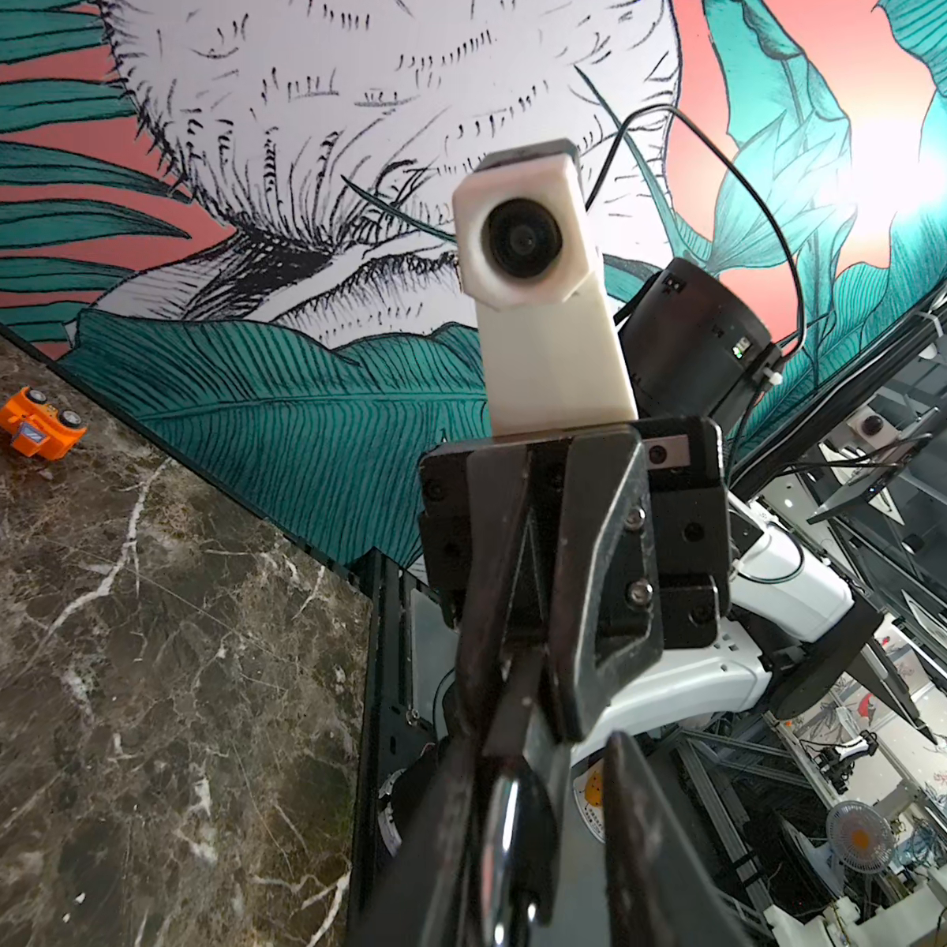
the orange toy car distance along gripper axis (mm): 273
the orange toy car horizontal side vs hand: left
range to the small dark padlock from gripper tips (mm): 12
